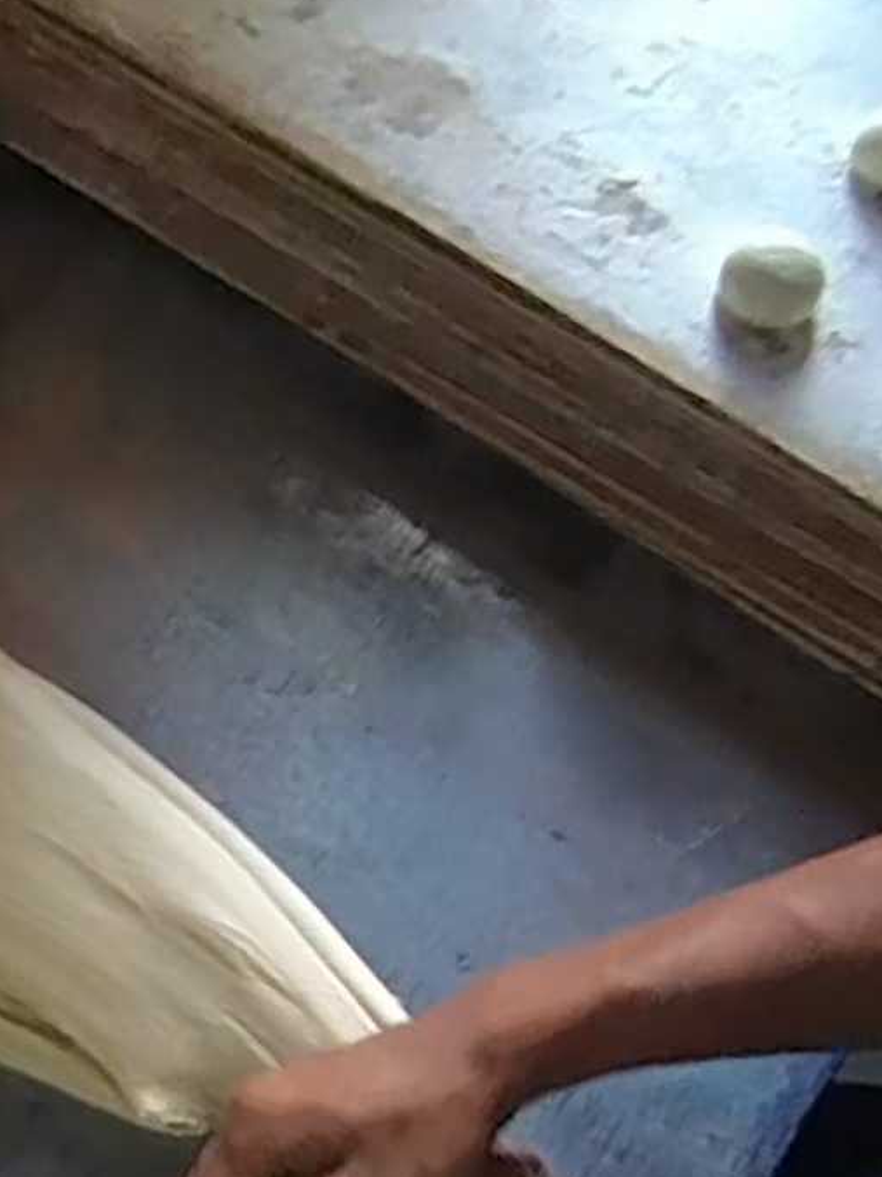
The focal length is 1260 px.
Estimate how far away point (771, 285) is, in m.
0.530
